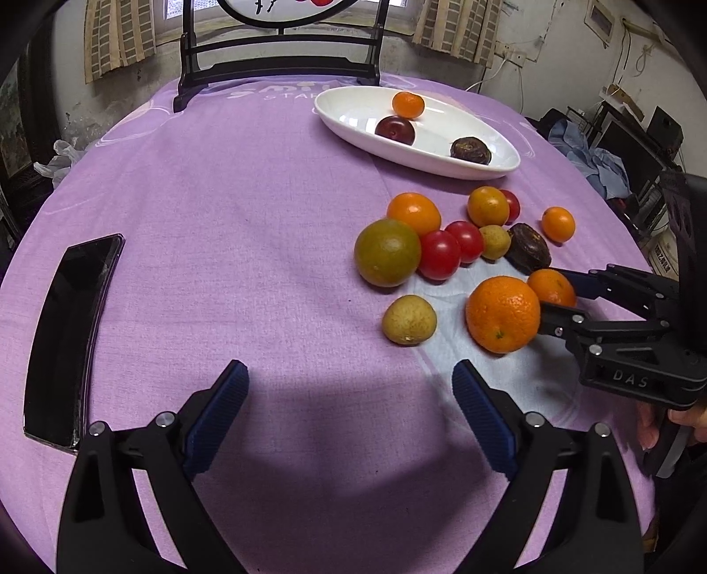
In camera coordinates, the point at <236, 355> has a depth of 0.125 m.
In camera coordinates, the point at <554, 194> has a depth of 0.287 m.
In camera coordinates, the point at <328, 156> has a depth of 0.234 m.
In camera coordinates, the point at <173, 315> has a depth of 0.130 m.
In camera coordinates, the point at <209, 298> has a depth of 0.139 m.
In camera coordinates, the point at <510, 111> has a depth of 0.497 m.
